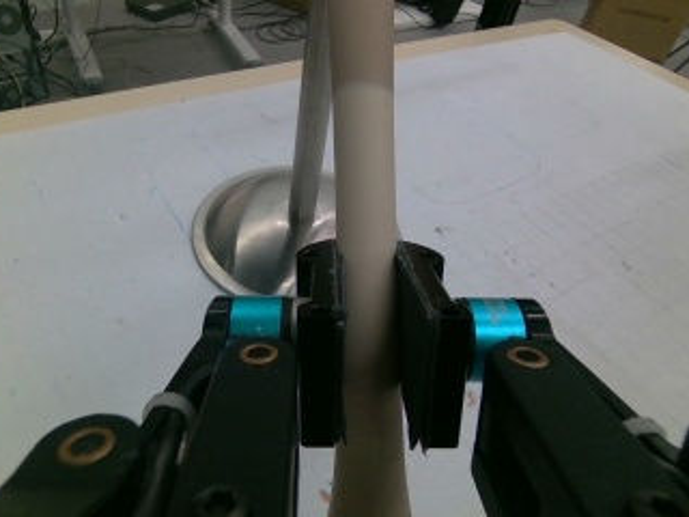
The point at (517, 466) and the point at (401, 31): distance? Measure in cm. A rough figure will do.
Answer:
254
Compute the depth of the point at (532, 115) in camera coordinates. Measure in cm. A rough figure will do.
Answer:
51
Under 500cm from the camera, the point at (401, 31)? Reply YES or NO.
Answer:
YES.
